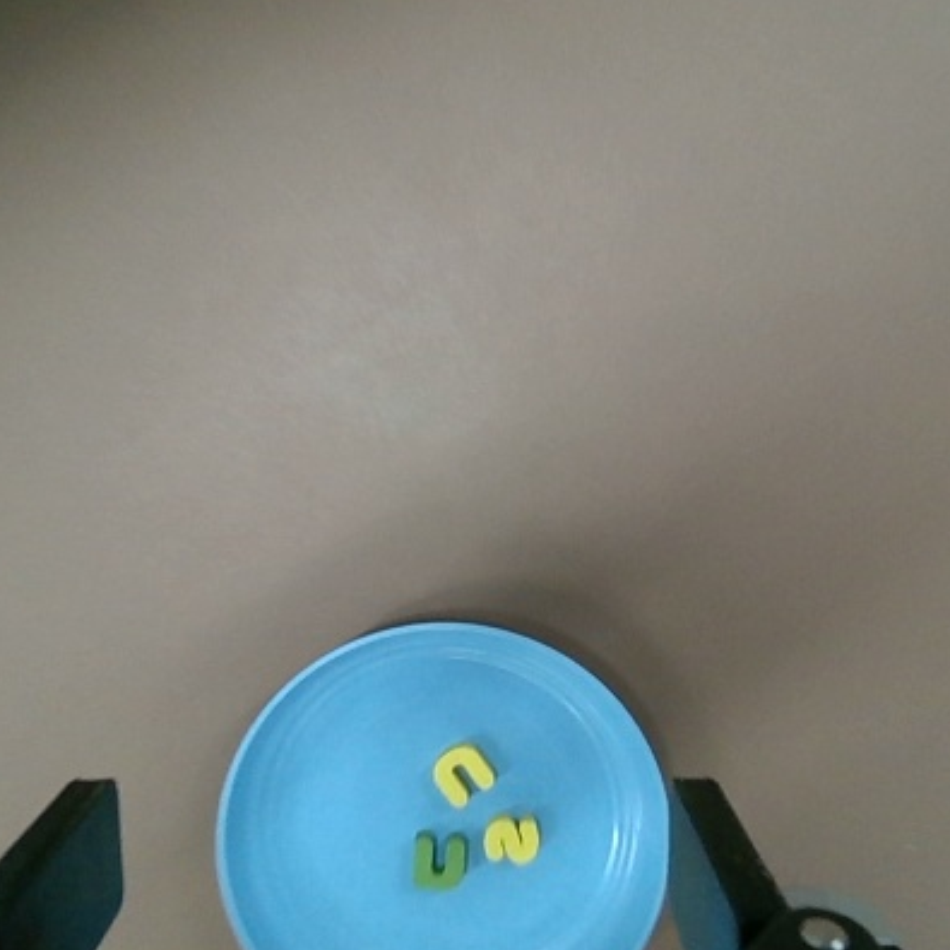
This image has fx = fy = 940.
Give the two-axis move, ignoring depth, that centers the gripper on the blue plate at (x=280, y=821). Answer: To point right at the blue plate at (x=280, y=821), I need to shift 7.0 cm left and 12.9 cm down.
Robot, how far forward along the tool axis is the blue plate at (x=280, y=821) from your fingertips? Answer: The axial distance from the jaws to the blue plate at (x=280, y=821) is 24.4 cm.
